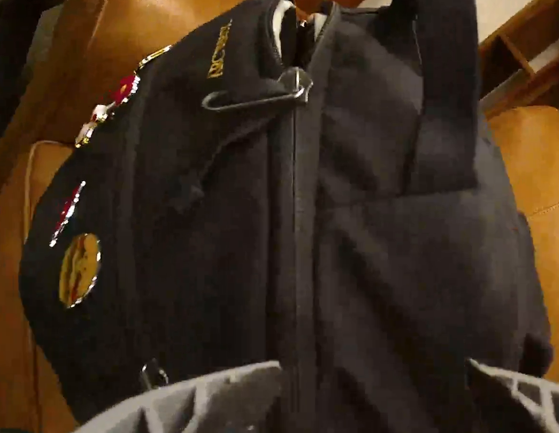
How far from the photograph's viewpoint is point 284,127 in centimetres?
16.0

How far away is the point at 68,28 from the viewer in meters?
0.535

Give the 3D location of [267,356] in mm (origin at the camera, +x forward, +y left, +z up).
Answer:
(145, 5, -43)

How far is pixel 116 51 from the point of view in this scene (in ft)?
1.567

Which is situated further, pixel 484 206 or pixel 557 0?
pixel 557 0

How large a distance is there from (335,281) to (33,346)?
0.336 metres

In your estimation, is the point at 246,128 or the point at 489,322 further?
the point at 246,128

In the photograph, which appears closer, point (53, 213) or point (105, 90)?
point (53, 213)

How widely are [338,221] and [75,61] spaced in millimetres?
436

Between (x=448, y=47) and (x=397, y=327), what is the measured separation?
0.095 meters

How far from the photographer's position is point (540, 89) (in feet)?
5.283

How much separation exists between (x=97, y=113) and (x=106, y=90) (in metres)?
0.284

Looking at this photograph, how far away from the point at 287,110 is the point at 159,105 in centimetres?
6.7

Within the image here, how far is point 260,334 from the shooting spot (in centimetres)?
14.5

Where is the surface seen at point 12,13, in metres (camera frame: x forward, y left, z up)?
(1.026, 0.593, 0.443)

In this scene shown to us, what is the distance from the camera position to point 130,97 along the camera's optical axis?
22.4 cm

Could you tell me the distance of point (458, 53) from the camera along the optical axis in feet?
0.484

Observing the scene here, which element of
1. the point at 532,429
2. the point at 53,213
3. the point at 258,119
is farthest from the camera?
the point at 53,213

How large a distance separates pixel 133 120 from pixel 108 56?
0.315m

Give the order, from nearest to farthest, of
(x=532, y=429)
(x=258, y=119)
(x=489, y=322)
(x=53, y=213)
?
(x=532, y=429)
(x=489, y=322)
(x=258, y=119)
(x=53, y=213)

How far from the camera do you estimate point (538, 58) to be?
1839mm

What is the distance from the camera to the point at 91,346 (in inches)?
6.78

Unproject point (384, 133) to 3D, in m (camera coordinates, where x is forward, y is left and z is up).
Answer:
(0.159, -0.035, 0.029)
